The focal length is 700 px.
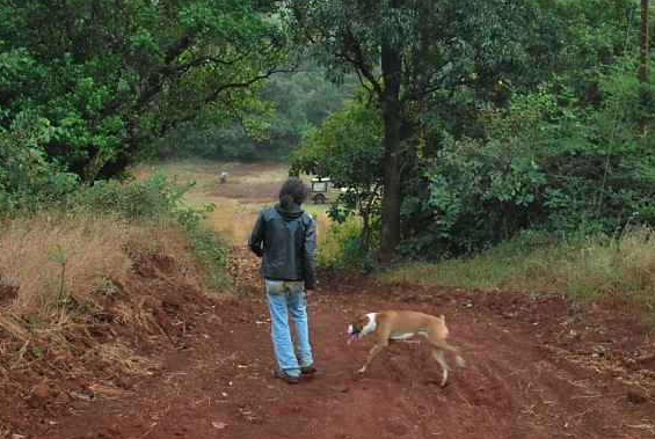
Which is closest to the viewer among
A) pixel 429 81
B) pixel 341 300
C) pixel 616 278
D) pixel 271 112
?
pixel 616 278

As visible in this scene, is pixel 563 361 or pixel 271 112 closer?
pixel 563 361

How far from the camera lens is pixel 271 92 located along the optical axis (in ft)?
162

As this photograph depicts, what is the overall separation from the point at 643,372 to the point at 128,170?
14.2 meters

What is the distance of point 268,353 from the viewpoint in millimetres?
7800

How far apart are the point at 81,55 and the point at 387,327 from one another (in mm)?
10892

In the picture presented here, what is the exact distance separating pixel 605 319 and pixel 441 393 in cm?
313

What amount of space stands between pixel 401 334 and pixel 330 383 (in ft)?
2.75

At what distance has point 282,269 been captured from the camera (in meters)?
6.61

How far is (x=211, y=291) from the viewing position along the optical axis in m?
10.9

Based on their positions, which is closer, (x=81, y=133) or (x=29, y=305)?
(x=29, y=305)

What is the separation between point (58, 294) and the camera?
263 inches

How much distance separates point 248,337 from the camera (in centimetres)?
861

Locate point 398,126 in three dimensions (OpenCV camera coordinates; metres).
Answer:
(1.71, -2.25, 16.97)

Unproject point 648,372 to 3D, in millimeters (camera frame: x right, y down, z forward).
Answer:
(3042, 1449, 6763)

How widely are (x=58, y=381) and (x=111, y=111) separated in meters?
10.5

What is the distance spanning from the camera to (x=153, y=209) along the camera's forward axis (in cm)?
1221

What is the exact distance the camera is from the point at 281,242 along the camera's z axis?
6632mm

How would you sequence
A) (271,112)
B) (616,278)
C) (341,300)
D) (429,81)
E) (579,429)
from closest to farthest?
1. (579,429)
2. (616,278)
3. (341,300)
4. (429,81)
5. (271,112)

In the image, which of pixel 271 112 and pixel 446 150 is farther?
pixel 271 112

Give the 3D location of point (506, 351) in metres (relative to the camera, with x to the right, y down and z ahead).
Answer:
(2.02, 1.49, 8.02)

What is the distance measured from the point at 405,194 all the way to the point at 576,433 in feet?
40.1

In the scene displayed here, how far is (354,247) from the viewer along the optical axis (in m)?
18.9
